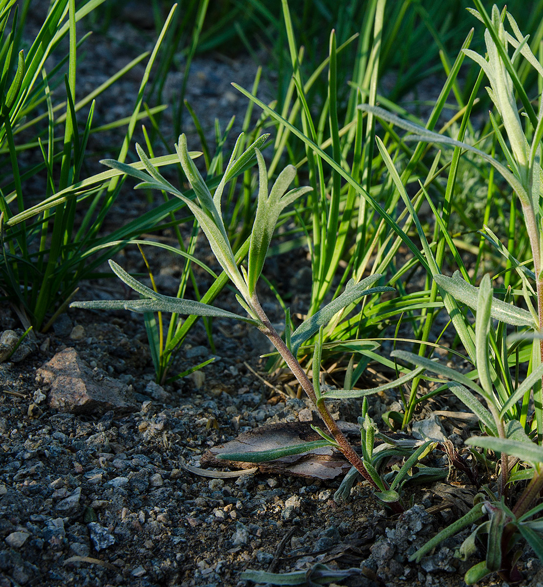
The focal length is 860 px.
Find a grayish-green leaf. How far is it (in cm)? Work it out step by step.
Pixel: (448, 143)
Endpoints: (360, 103), (528, 196)
Size in the image = √((528 − 360)² + (196 − 103)²) = 192 px
True size ≈ 3.7 cm
Depth = focal length × true size ÷ size in the image = 860 × 3.7 ÷ 192 = 16.6 cm
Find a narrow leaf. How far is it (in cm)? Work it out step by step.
Pixel: (272, 452)
Endpoints: (217, 457), (329, 444)
Size in the image = √((329 − 217)² + (457 − 444)²) = 113 px
True size ≈ 2.5 cm
Depth = focal length × true size ÷ size in the image = 860 × 2.5 ÷ 113 = 19.0 cm
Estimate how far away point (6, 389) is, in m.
0.223
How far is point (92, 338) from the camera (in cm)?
25.2
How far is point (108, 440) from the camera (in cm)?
21.7
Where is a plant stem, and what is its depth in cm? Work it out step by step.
Pixel: (313, 397)
Endpoints: (251, 299), (397, 511)
Size in the image = √((397 − 251)² + (511 − 299)²) = 257 px
True size ≈ 5.7 cm
Depth = focal length × true size ÷ size in the image = 860 × 5.7 ÷ 257 = 19.1 cm
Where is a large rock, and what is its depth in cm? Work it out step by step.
Pixel: (81, 387)
Endpoints: (38, 369), (135, 409)
Size in the image = √((135 − 38)² + (409 − 369)²) = 105 px
True size ≈ 2.8 cm
Depth = focal length × true size ÷ size in the image = 860 × 2.8 ÷ 105 = 22.9 cm
